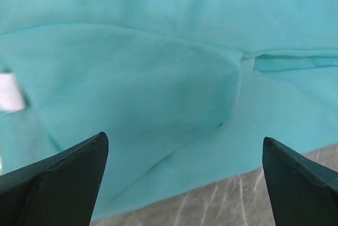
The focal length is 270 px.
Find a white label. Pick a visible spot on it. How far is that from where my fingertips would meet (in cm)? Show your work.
Where the fingertips would meet: at (184, 142), depth ≈ 14.9 cm
White label: at (7, 90), depth ≈ 19.2 cm
Forward = object depth − fingertip depth = 19.2 − 14.9 = 4.3 cm
Right of the fingertips ≈ -12.9 cm
Down from the fingertips ≈ -3.2 cm
Straight-line distance = √(forward² + right² + down²) = √(4.3² + (-12.9)² + (-3.2)²) = 14.0 cm
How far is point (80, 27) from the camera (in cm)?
20.7
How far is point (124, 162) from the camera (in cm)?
23.4
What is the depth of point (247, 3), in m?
0.26
